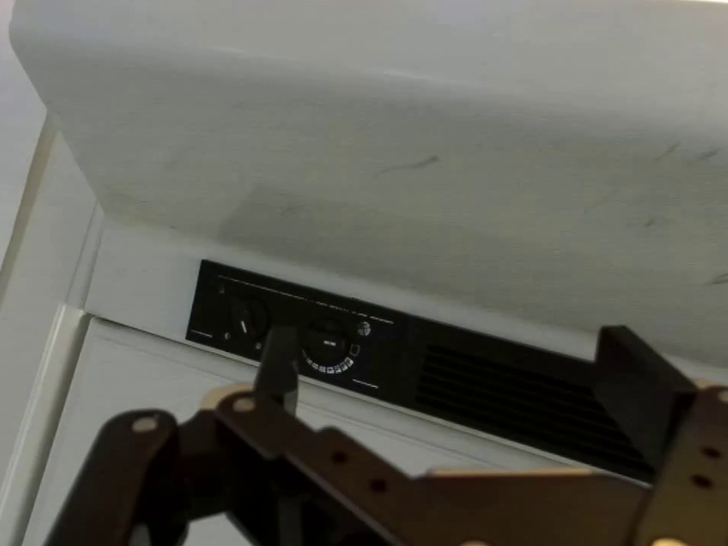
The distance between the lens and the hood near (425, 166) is two hundred one millimetres.
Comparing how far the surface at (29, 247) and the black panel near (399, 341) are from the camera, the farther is the surface at (29, 247).
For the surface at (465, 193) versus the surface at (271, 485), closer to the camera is the surface at (271, 485).
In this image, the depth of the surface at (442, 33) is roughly one hundred seventy-three millimetres.
